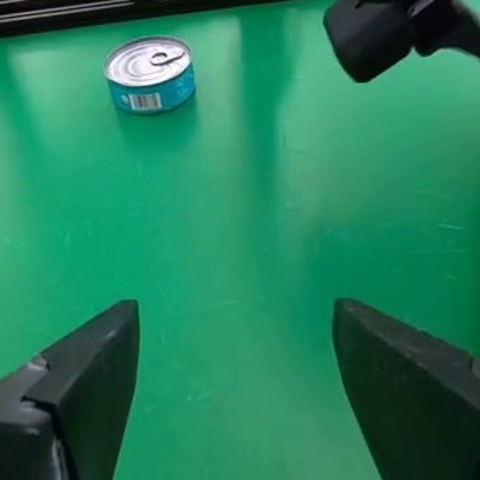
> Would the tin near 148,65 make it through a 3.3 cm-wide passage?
no
